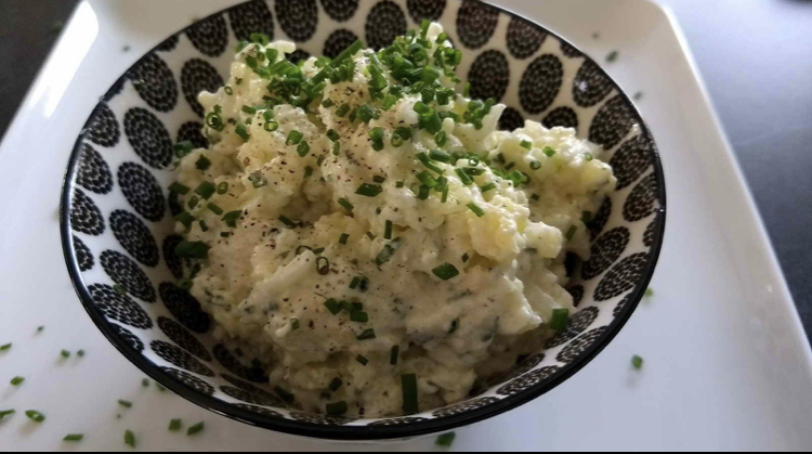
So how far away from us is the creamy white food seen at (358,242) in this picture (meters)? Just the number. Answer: 0.191
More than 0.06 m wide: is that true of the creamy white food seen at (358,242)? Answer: Yep
